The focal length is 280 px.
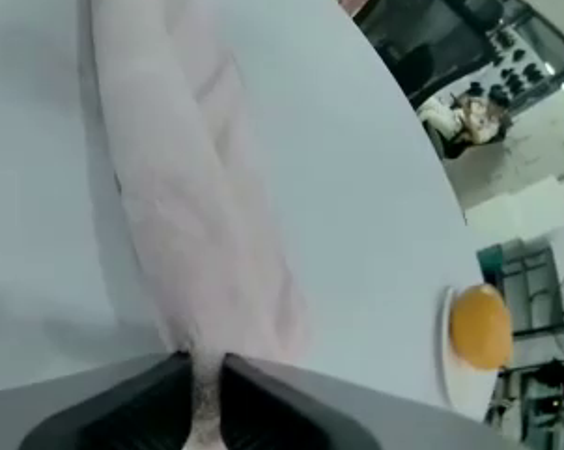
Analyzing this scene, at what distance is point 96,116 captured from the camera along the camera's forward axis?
139mm

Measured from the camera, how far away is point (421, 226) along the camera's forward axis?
1.107 ft

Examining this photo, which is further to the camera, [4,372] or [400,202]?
[400,202]

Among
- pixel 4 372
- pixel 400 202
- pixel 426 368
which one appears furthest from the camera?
pixel 400 202

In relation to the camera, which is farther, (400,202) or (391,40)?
(391,40)

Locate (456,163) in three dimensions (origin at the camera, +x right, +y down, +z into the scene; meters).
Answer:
(2.039, -0.685, 3.148)

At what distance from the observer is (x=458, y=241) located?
0.407m

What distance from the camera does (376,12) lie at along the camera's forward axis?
0.977m

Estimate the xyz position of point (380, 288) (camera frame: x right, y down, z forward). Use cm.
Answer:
(8.6, 5.4, 24.7)

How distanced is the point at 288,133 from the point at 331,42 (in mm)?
268

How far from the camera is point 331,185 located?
0.252 m

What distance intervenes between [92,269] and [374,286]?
0.214m

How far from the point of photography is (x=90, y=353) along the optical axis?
102mm

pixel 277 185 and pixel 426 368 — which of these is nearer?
pixel 277 185

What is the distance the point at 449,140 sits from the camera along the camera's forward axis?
2881 mm

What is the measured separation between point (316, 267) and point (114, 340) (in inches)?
5.58

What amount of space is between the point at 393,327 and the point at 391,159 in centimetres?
20.3

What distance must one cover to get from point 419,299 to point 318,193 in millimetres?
157

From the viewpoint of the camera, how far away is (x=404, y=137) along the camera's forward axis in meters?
0.411

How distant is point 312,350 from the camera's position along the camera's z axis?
18.1cm

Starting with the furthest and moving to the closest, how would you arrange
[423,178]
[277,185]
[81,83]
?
[423,178]
[277,185]
[81,83]

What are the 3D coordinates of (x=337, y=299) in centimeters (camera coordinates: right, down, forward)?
(4.1, 5.4, 21.0)

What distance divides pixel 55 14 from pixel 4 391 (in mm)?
257
